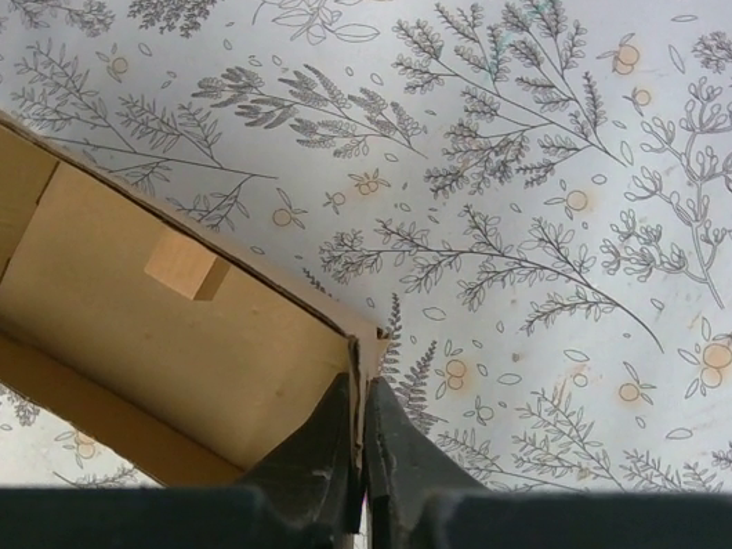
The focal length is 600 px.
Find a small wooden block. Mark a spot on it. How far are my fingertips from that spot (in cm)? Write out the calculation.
Where the fingertips would meet: pixel (361, 390), depth: about 14.9 cm
Small wooden block: pixel (185, 264), depth: about 25.2 cm
Forward = object depth - fingertip depth = 25.2 - 14.9 = 10.3 cm
Right of the fingertips: about -7.5 cm
Down from the fingertips: about -4.0 cm
Total distance = sqrt(forward^2 + right^2 + down^2) = sqrt(10.3^2 + (-7.5)^2 + (-4.0)^2) = 13.4 cm
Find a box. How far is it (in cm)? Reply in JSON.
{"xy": [124, 315], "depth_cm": 27.8}
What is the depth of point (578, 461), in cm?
27.1
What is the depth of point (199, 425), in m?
0.28
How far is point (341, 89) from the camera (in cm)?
27.7
